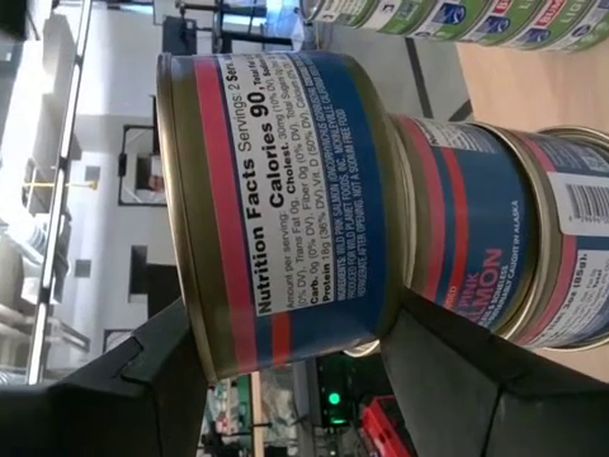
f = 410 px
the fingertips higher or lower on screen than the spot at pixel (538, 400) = higher
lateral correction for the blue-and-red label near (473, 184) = right by 4.8 centimetres
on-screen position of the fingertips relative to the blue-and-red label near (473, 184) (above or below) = below
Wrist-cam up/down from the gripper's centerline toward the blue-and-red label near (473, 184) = up
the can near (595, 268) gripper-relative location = right by 8.7 centimetres, up by 0.6 centimetres and forward by 0.9 centimetres
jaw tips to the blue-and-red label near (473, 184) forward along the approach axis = 1.1 centimetres
